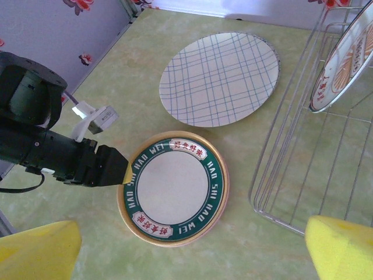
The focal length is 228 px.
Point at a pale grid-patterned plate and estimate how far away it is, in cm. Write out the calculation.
Pixel: (220, 79)
Edge pixels: (161, 101), (277, 57)
Size in pixels = √((277 - 161)² + (101 - 57)²) = 124 px
Actual size ≈ 25.6 cm
Depth = focal length × actual size / size in pixels = 228 × 25.6 / 124 = 47.1 cm
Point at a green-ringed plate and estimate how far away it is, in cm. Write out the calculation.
Pixel: (173, 188)
Edge pixels: (152, 243), (198, 135)
Size in pixels = √((198 - 152)² + (243 - 135)²) = 117 px
Actual size ≈ 19.8 cm
Depth = focal length × actual size / size in pixels = 228 × 19.8 / 117 = 38.6 cm
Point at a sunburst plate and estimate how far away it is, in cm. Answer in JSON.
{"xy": [344, 64], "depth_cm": 34.8}
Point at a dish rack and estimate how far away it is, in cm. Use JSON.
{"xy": [260, 173], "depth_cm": 38.7}
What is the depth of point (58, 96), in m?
0.271
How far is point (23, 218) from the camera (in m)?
0.505
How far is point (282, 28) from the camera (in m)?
0.513
